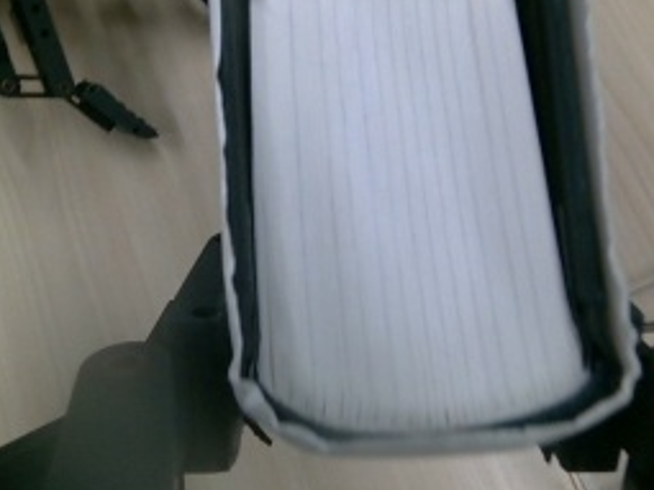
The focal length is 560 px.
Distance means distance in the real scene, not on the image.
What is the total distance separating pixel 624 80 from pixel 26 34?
29.5cm

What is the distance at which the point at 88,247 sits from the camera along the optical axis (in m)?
0.273

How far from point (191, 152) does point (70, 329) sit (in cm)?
10.4

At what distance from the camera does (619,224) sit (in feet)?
0.905

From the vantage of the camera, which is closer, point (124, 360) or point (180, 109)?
point (124, 360)

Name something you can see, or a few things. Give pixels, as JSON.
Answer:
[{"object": "page block", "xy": [401, 183]}]

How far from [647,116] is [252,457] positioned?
26.2 centimetres

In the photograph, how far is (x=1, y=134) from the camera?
0.287 meters

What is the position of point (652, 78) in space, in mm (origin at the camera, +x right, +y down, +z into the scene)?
(175, -90, 295)

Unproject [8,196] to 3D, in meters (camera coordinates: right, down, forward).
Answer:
(-0.160, -0.025, 0.279)

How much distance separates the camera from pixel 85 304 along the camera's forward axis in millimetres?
266

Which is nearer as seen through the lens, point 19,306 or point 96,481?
point 96,481

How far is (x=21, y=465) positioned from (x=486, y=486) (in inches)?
8.96

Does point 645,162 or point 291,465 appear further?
point 645,162

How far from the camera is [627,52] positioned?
0.299 meters

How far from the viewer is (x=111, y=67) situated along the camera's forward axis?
298 millimetres

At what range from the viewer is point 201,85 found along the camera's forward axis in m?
0.296

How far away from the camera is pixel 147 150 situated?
0.938 feet
